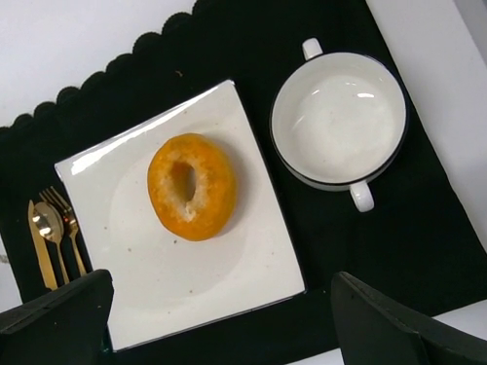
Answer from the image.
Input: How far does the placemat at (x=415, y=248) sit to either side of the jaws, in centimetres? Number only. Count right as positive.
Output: 16
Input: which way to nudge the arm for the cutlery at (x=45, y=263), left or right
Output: left
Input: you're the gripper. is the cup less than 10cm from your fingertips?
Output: no
